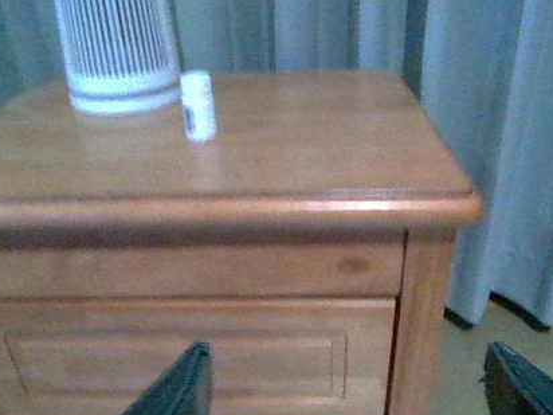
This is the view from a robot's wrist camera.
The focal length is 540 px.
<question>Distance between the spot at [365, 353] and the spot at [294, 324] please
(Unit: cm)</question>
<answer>around 7.0 cm</answer>
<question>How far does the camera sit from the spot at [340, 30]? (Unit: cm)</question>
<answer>around 80.5 cm</answer>
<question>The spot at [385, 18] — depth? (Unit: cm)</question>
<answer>around 76.5 cm</answer>
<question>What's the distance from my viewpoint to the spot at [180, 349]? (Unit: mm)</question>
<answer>around 470 mm</answer>
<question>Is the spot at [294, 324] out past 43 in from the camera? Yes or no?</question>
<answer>no</answer>
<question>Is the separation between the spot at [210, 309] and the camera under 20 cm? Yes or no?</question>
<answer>no</answer>
